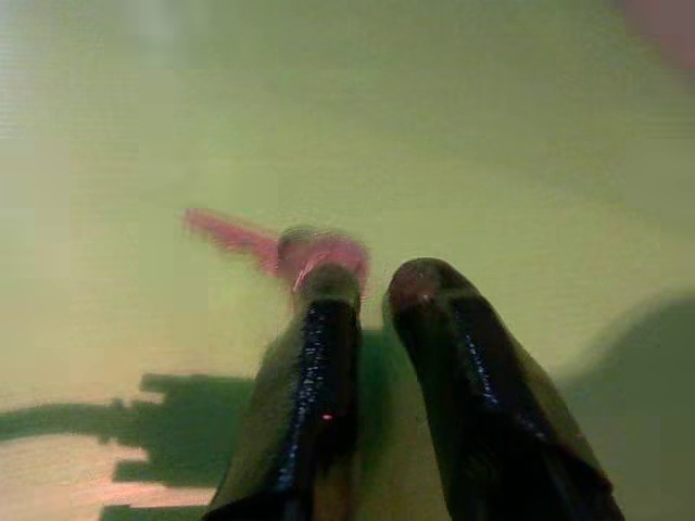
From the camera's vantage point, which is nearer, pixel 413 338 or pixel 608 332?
pixel 413 338

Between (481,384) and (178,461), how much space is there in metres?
0.068

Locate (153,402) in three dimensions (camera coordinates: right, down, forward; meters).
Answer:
(-0.044, 0.033, 0.098)

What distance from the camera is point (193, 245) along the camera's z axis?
0.388ft

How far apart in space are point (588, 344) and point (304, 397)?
0.095m

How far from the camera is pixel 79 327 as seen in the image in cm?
10.2

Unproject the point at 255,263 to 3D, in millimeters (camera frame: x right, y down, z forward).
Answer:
(-25, 2, 119)

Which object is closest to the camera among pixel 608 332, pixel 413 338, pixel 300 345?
pixel 300 345

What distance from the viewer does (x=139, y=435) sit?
0.095 metres

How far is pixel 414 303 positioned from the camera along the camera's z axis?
3.52 inches

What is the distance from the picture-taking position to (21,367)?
0.314 feet

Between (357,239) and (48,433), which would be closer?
(48,433)

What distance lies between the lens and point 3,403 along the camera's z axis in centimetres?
9.3

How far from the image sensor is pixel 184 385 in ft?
0.331

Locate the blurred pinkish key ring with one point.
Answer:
(318, 250)

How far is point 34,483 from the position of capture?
0.286 feet

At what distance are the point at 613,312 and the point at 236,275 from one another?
10.9cm
